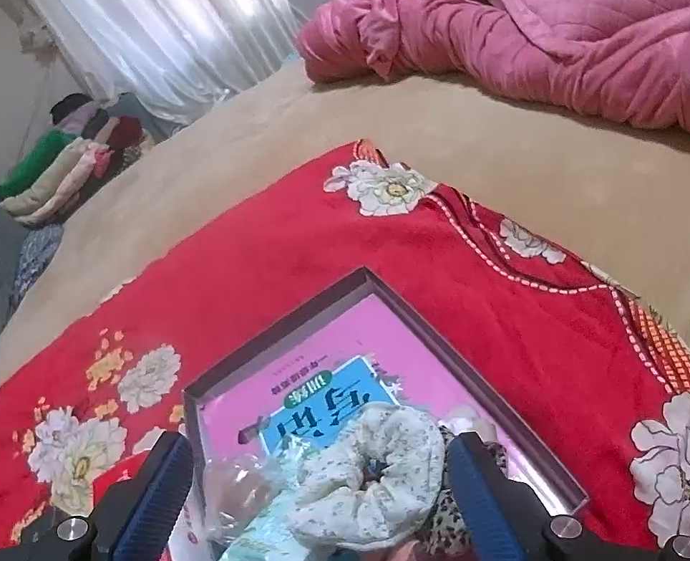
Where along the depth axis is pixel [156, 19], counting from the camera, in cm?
217.9 centimeters.
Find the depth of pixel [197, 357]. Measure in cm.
50.2 centimeters.
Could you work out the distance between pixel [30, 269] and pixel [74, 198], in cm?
52.8 centimeters.
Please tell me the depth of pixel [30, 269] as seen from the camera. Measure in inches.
51.3 inches.
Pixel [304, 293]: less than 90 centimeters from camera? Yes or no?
Yes.
